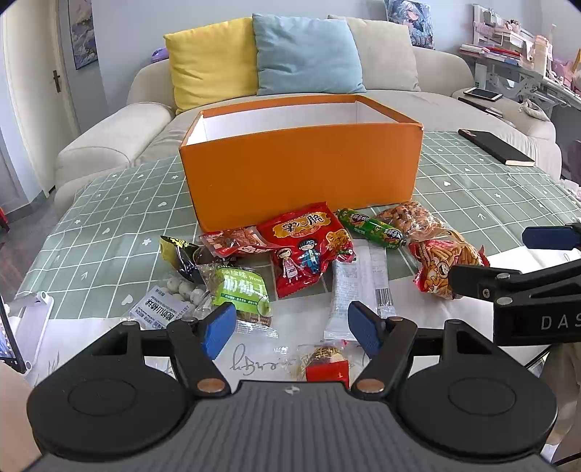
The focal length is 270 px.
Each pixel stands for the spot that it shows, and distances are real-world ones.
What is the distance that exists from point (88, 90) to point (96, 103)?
0.550 feet

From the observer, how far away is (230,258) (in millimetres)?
263

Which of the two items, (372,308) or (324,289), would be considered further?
(324,289)

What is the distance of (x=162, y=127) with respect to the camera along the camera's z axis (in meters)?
0.882

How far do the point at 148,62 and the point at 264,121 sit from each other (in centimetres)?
121.7

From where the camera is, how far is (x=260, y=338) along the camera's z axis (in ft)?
0.706

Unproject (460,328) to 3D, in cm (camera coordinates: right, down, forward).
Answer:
(6.3, 3.2, 8.3)

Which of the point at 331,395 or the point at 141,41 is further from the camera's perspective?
the point at 141,41

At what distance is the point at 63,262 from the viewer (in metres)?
0.302

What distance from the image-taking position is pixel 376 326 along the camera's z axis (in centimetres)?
10.2

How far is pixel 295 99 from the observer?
0.427 meters

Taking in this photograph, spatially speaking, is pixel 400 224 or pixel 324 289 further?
pixel 400 224

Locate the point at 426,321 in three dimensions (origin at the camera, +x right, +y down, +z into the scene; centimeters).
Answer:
(12.0, 7.0, 21.3)

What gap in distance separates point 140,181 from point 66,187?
0.380 meters

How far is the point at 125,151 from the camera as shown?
2.090 feet

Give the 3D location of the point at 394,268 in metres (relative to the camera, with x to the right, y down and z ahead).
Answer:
(0.106, 0.026, 0.265)

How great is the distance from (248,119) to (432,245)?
0.361m

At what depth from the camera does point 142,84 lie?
3.235ft

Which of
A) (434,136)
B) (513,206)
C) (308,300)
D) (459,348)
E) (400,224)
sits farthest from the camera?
(434,136)

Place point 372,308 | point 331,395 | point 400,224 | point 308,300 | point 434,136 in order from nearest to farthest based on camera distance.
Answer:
point 331,395 < point 372,308 < point 308,300 < point 400,224 < point 434,136

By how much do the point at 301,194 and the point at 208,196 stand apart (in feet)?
0.352

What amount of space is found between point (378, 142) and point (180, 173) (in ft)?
1.213

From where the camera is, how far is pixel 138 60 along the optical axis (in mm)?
1038
